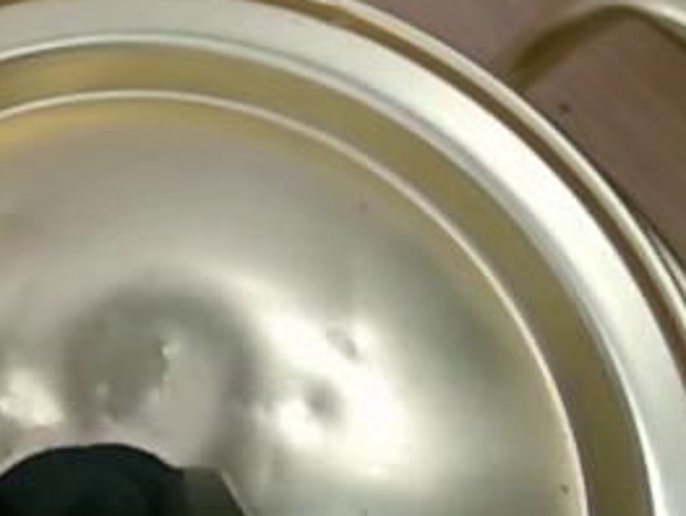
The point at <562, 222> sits 15.5 cm from the camera.
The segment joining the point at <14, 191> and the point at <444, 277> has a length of 6.9 cm.
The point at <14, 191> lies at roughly 15.8 cm from the camera.
